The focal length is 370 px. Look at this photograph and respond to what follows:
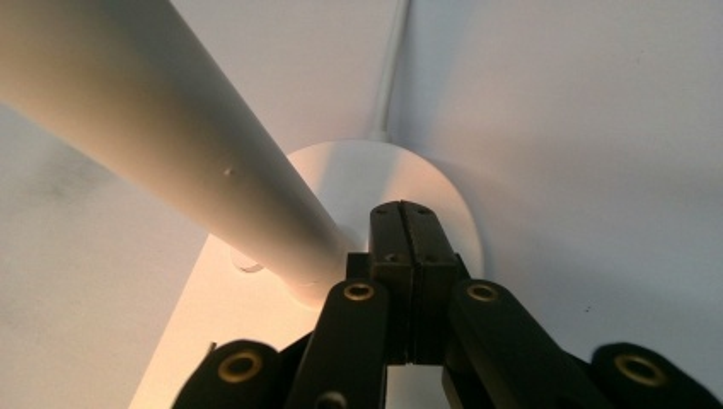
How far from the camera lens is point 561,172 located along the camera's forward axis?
0.146 metres

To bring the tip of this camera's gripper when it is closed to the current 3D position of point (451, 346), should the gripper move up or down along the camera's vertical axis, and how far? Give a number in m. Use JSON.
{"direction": "down", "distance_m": 0.020}

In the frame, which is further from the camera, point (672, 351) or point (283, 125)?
point (283, 125)

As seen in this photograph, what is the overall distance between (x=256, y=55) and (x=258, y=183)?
18.7cm

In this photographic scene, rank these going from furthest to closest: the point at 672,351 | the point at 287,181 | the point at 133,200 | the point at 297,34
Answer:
1. the point at 297,34
2. the point at 133,200
3. the point at 672,351
4. the point at 287,181

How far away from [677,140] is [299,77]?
0.175 m

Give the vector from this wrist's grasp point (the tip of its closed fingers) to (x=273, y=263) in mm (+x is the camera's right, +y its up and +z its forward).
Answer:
(-30, -8, -23)

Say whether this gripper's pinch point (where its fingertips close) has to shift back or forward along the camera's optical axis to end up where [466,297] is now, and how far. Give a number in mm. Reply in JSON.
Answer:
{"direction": "back", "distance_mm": 45}

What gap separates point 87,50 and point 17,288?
22.1 cm

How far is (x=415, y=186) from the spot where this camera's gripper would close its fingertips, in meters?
0.023

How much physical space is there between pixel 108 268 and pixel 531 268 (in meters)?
0.192

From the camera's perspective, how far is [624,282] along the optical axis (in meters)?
0.125

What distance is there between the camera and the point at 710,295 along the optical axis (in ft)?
0.384

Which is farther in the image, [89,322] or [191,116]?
[89,322]

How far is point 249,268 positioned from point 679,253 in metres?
0.145

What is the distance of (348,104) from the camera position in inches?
7.44

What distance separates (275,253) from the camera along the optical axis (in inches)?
3.32

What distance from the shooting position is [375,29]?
20.8cm

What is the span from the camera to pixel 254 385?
5.1 cm

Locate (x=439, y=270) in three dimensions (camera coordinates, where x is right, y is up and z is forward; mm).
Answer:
(15, -13, 72)

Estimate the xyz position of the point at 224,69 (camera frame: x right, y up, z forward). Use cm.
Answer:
(-8.4, 8.3, 22.6)

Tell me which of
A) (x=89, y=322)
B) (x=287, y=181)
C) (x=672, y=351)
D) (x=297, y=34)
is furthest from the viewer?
(x=297, y=34)

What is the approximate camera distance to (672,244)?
12.6cm

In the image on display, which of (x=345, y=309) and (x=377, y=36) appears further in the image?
(x=377, y=36)

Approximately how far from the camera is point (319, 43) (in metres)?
0.215

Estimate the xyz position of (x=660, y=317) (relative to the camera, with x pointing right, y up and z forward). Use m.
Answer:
(0.096, -0.036, 0.118)

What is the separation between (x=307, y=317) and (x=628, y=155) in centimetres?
13.4
